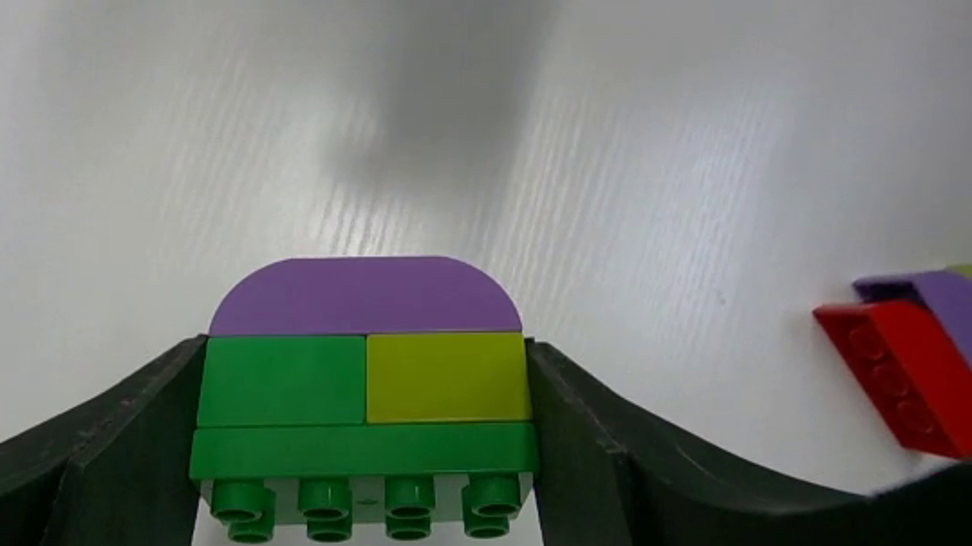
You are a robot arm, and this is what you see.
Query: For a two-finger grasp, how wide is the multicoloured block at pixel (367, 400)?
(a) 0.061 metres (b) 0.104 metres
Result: a
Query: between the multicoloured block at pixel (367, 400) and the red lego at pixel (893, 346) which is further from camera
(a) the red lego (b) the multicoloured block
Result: a
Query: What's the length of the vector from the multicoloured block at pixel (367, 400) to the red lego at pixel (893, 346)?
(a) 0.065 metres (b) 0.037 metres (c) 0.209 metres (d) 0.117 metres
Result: c
